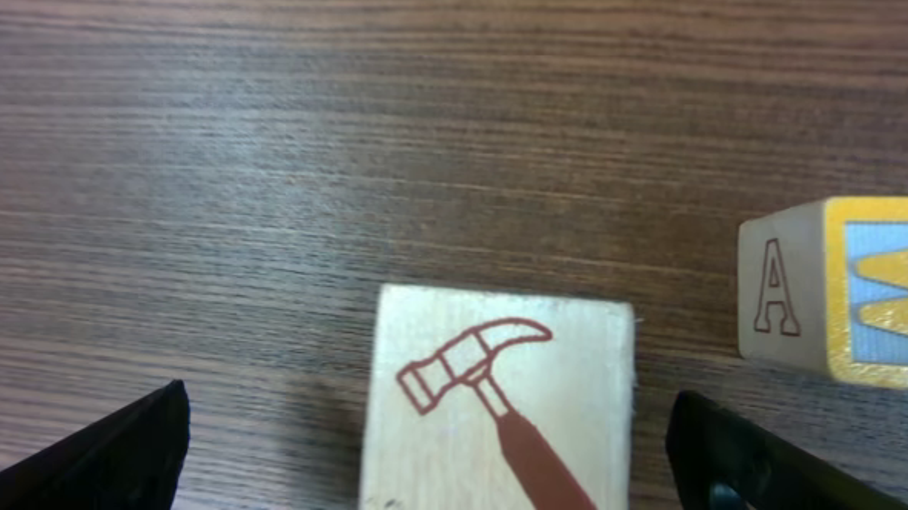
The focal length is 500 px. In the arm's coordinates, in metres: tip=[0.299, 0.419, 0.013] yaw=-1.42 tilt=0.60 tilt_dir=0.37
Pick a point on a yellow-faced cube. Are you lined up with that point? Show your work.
Yellow-faced cube: at (830, 255)
Spot straight below the gripper: (427, 414)
Gap right in the image ≈ 0.068 m
Gap up in the image ≈ 0.028 m
Image right, in the arm's axes = (cos(yaw), sin(yaw)) = (cos(-1.42), sin(-1.42)) = (0.150, -0.989)
Image up, in the arm's axes = (-sin(yaw), cos(yaw)) = (0.989, 0.150)
Move = gap right × image right + gap up × image up = 0.068 × (0.150, -0.989) + 0.028 × (0.989, 0.150) = (0.038, -0.063) m
New position = tip + move = (0.299, 0.419) + (0.038, -0.063) = (0.337, 0.356) m
Distance to move = √(0.038² + (-0.063)²) = 0.074 m
Lined up (within 0.02 m)? 0.074 ≥ 0.02, so no
